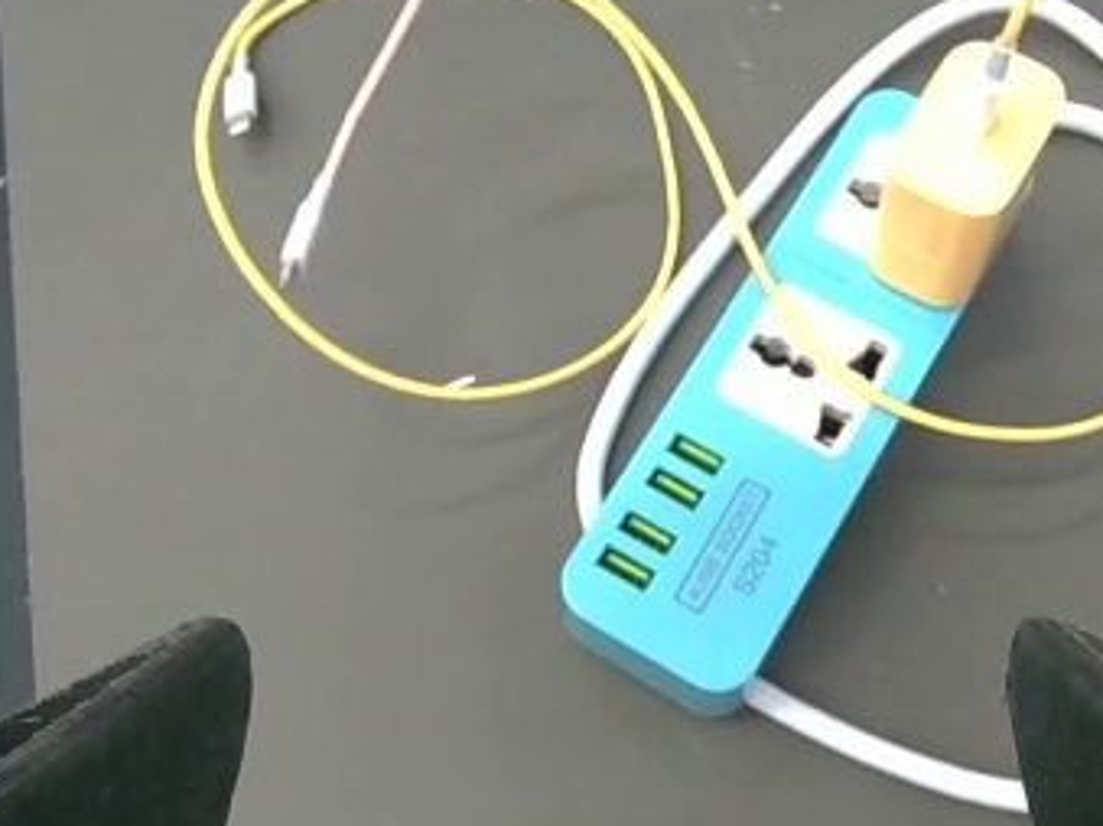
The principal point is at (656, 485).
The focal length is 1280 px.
Question: Express the location of the yellow plug relative to the camera as a 3D vector in inches, with the axes being x right, y up, z backward.
Answer: 2.6, 2.9, -10.5

